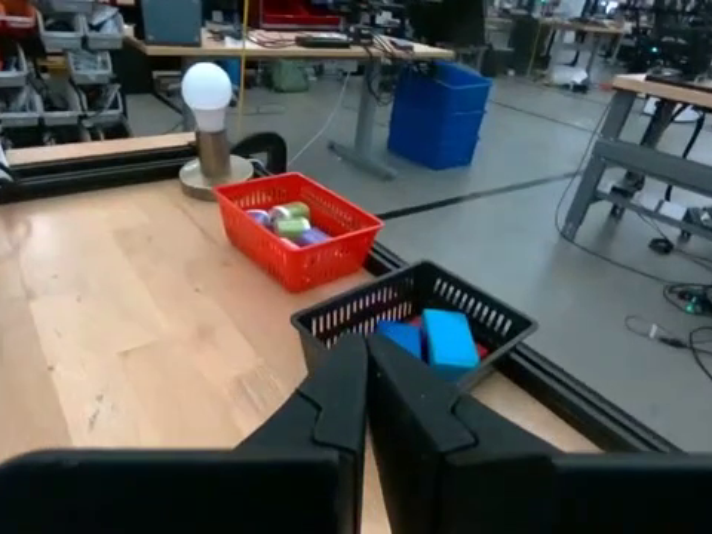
Is the spot at (582, 152) or is the spot at (338, 376) the farther one from the camera?
The spot at (582, 152) is the farther one.
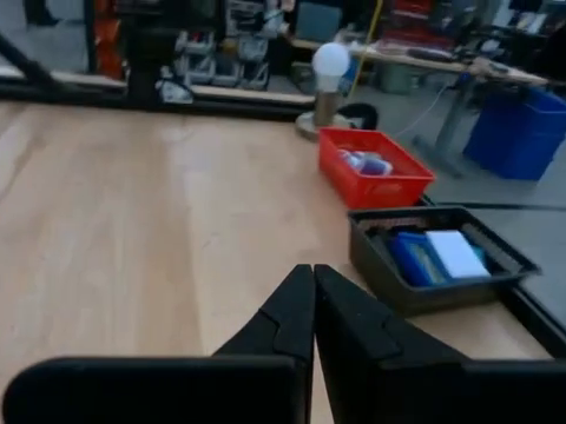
Is the spot at (540, 193) or is the spot at (204, 282) the farther one from the camera?
The spot at (540, 193) is the farther one.
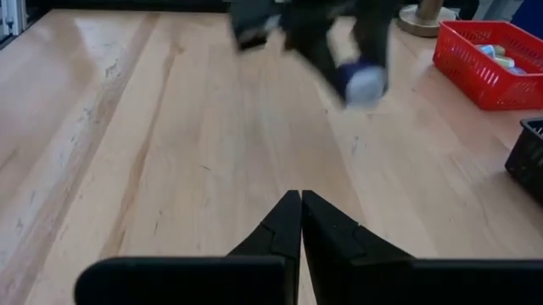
Is the spot at (131, 52) or is the spot at (531, 242) the farther one from the camera?
The spot at (131, 52) is the farther one.
